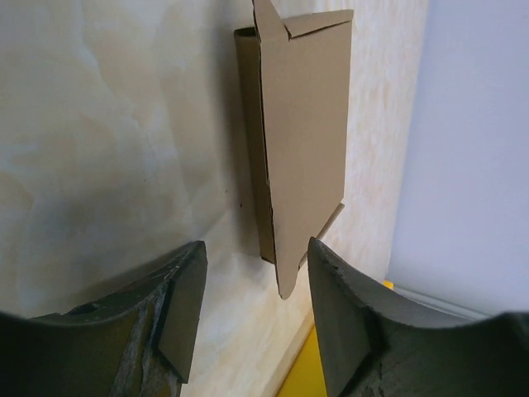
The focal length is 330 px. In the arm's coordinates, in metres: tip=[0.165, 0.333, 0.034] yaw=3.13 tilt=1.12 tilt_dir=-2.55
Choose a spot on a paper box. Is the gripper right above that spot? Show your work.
Paper box: at (294, 59)
Going straight down, the gripper lands at: (215, 233)
Offset right in the picture ≈ 0.023 m
Offset up in the picture ≈ 0.079 m
Picture right, in the arm's axes = (cos(yaw), sin(yaw)) = (cos(3.13), sin(3.13)) = (-1.000, 0.012)
Picture up, in the arm's axes = (-sin(yaw), cos(yaw)) = (-0.012, -1.000)
Move = offset right × picture right + offset up × picture up = 0.023 × (-1.000, 0.012) + 0.079 × (-0.012, -1.000) = (-0.024, -0.079) m
New position = tip + move = (0.165, 0.333) + (-0.024, -0.079) = (0.141, 0.254) m
Distance to move = √((-0.024)² + (-0.079)²) = 0.083 m
Lined up (within 0.02 m)? 0.083 ≥ 0.02, so no
